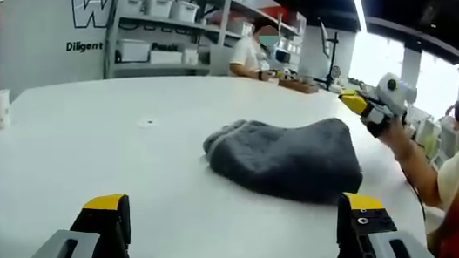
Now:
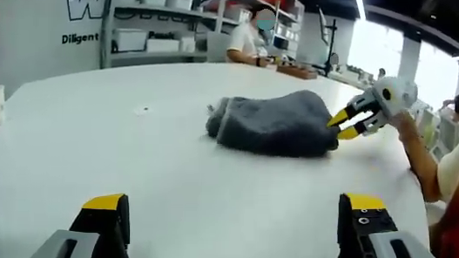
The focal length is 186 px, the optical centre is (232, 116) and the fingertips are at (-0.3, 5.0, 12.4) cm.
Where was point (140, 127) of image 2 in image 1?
[142, 140]
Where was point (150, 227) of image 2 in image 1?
[151, 239]
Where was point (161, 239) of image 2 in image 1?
[162, 251]
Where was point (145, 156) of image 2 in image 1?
[148, 169]
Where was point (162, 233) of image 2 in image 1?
[163, 245]
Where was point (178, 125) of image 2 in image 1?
[181, 139]
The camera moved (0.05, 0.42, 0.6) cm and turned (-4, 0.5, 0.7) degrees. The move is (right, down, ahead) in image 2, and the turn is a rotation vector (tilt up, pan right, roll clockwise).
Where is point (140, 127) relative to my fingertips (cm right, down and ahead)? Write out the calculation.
In image 1: (142, 140)
Lens distortion: small
Without the rotation = (142, 140) rotated by (4, -0.5, -0.7) degrees = (141, 128)
Shift in x = 141 - 140 = 1 px, too small to triangulate
Depth ~ 31.0 cm
Right of the camera ~ -16.9 cm
Down from the camera ~ 2.1 cm
From the fingertips = (right, down, depth) - fingertips = (-16.9, 2.1, 31.0) - (-0.3, 5.0, 12.4) = (-16.6, -2.9, 18.6) cm
Is that point where the fingertips would close? no
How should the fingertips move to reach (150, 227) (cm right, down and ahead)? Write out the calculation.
In image 1: (151, 239)
Lens distortion: too large to triangulate
Depth ~ 14.1 cm
Right of the camera ~ -7.9 cm
Down from the camera ~ 10.6 cm
From the fingertips = (right, down, depth) - fingertips = (-7.9, 10.6, 14.1) - (-0.3, 5.0, 12.4) = (-7.6, 5.6, 1.7) cm
Is that point where the fingertips would close? no
